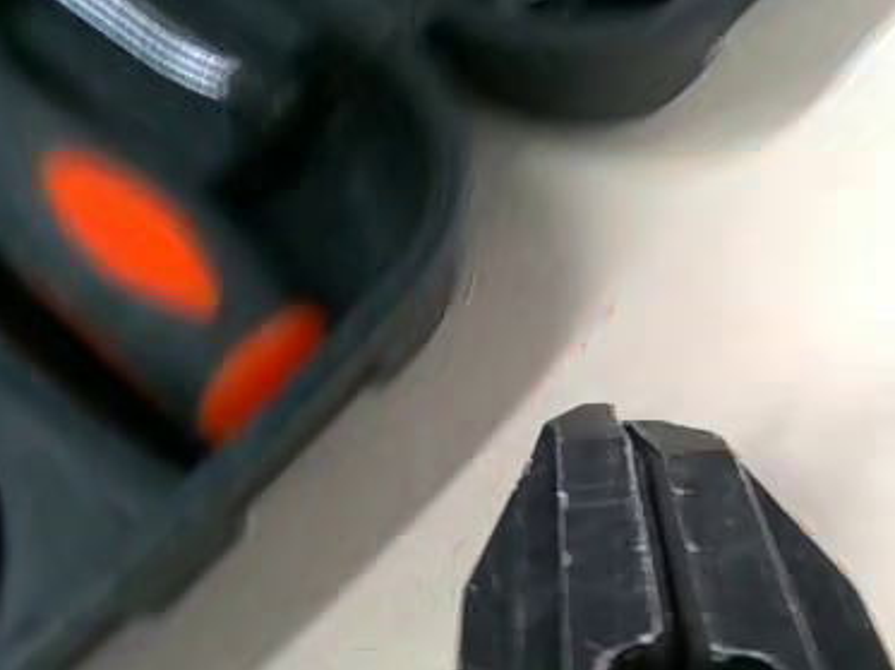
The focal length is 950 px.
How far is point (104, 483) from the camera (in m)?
0.127
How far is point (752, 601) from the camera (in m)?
0.071
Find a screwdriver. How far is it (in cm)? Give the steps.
Location: (145, 274)
Edge pixels: (1, 258), (101, 144)
Apparent size = sqrt((101 - 1)**2 + (258 - 144)**2) = 152 px
Physical size ~ 2.2 cm
Distance from the camera = focal length * physical size / apparent size = 950 * 2.2 / 152 = 13.8 cm
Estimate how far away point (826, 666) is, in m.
0.067
